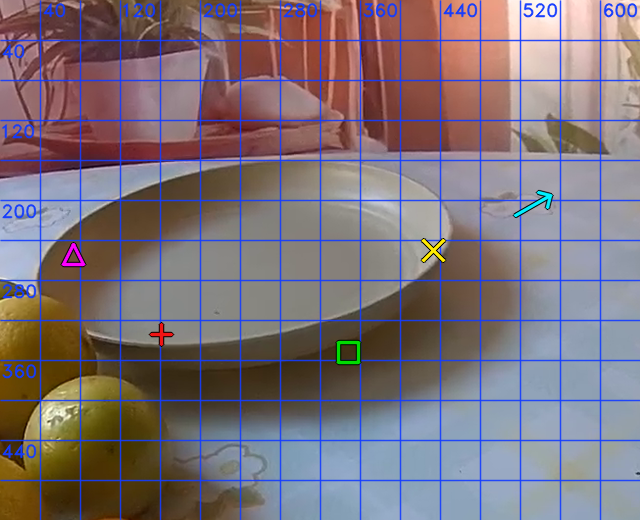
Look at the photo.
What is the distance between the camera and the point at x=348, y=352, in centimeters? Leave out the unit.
29.1

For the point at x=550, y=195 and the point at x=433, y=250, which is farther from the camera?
point at x=550, y=195

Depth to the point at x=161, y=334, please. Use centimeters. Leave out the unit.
31.1

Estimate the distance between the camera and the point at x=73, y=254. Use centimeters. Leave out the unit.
35.7

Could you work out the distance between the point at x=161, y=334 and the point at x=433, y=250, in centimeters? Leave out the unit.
12.3

